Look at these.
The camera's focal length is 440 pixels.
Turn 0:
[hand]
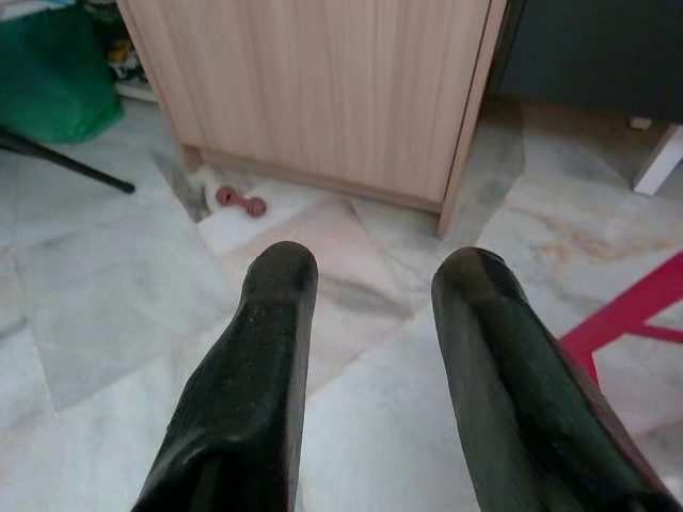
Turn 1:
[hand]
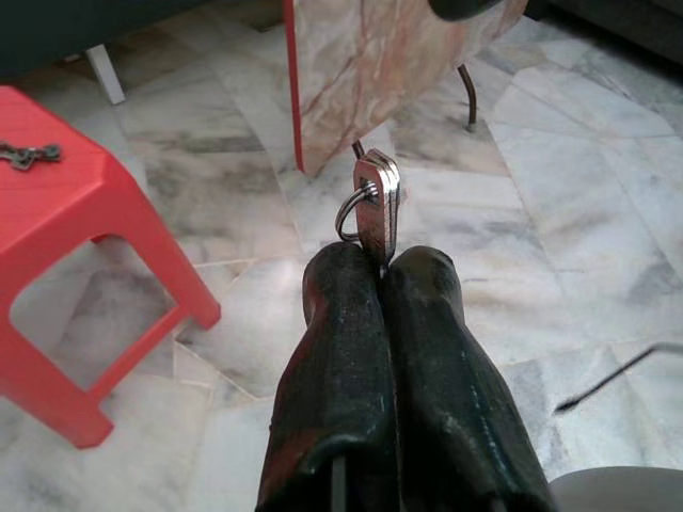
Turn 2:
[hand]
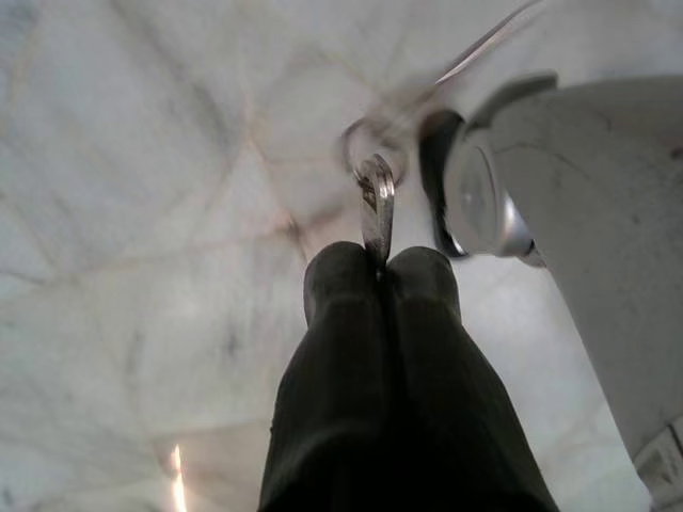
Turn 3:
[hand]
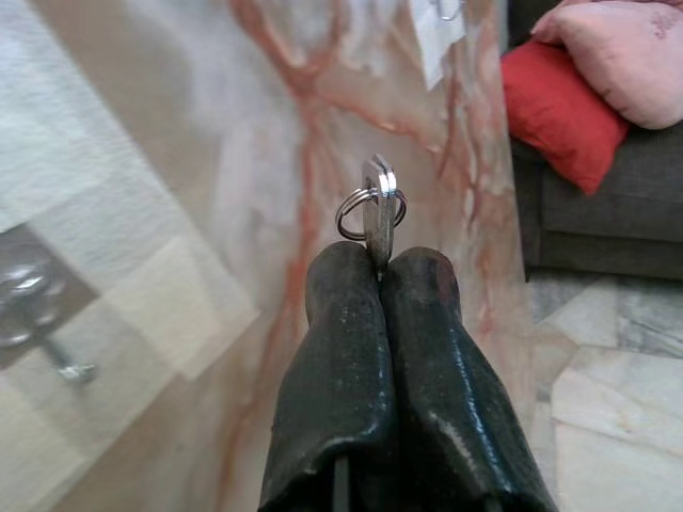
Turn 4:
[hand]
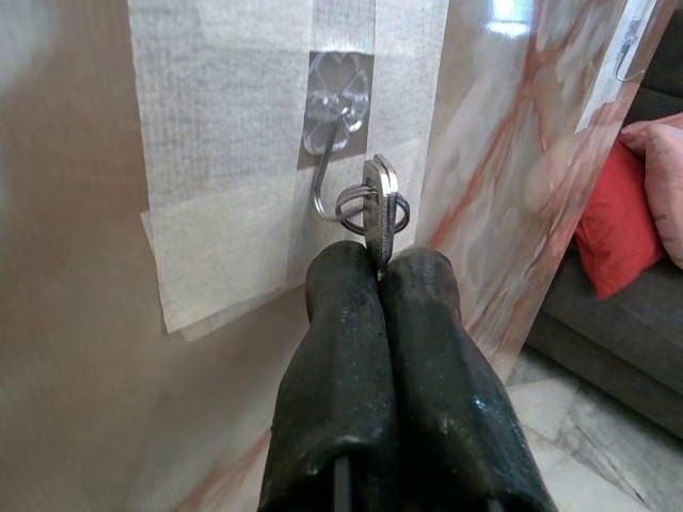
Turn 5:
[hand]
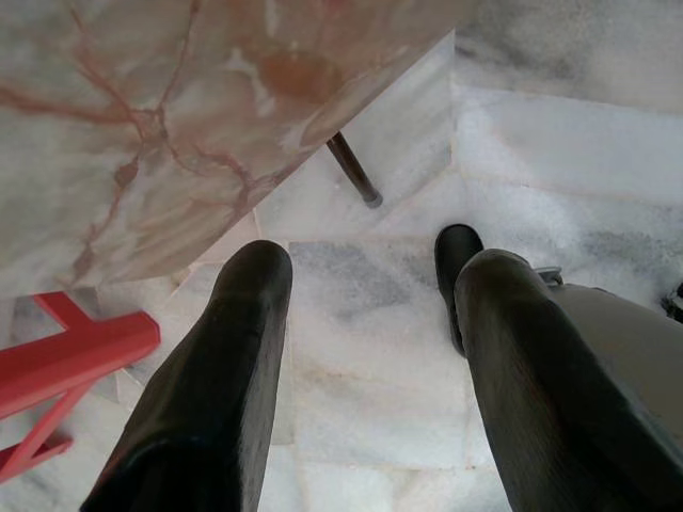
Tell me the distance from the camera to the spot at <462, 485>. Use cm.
68.1 centimeters
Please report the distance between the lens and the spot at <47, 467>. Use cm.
84.7 centimeters
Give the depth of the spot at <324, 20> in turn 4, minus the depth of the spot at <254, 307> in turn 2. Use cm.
-59.6 centimeters
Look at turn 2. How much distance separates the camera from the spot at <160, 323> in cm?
70.9 centimeters
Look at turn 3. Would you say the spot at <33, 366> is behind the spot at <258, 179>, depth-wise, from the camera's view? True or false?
False
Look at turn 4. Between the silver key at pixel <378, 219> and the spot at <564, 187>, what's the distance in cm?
28.5 centimeters
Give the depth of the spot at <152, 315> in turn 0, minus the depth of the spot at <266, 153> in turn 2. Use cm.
15.8 centimeters
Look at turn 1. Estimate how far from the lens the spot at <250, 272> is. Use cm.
97.1 centimeters
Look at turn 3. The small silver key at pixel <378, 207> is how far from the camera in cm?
8.8 centimeters
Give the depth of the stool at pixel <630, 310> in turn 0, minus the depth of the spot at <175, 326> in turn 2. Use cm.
-21.9 centimeters
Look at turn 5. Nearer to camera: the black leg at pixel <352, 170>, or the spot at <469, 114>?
The black leg at pixel <352, 170>
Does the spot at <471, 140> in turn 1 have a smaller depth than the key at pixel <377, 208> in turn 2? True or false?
False
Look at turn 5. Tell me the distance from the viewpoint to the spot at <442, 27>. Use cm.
34.7 centimeters
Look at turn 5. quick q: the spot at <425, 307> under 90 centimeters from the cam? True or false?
True
